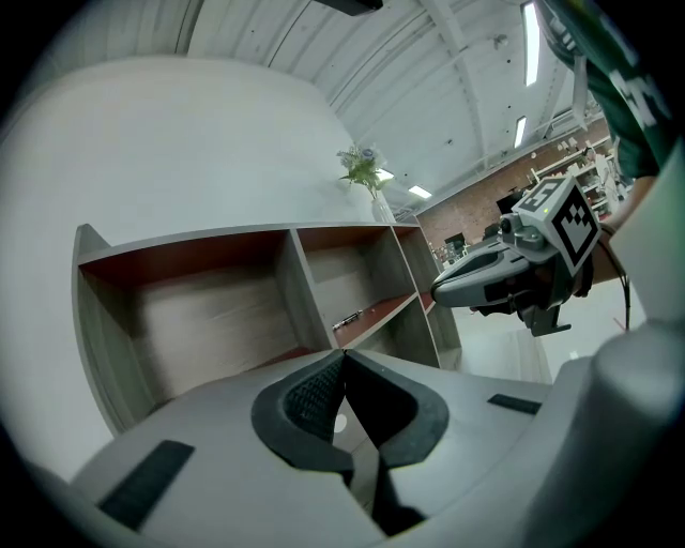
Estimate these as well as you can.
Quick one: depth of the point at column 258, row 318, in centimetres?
30.1
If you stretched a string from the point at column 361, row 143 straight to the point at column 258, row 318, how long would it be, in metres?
2.698
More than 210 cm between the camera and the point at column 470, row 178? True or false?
true
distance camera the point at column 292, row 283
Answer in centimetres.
28.1
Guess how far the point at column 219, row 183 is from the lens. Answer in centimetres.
31.4
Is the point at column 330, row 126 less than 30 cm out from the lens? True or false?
false
